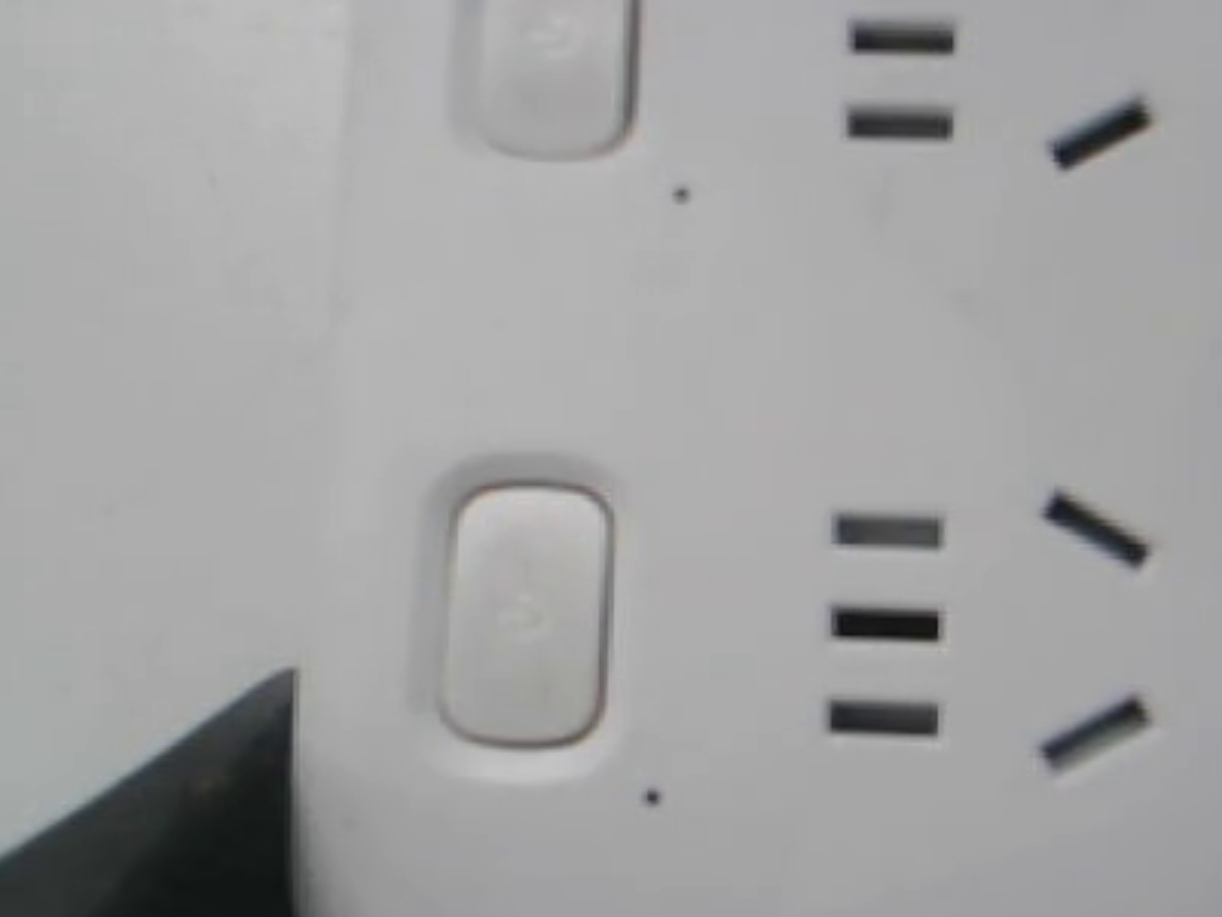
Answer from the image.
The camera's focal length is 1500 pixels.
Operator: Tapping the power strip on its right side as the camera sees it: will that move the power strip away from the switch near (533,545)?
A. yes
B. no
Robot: B
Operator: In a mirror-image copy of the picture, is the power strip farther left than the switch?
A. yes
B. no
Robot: A
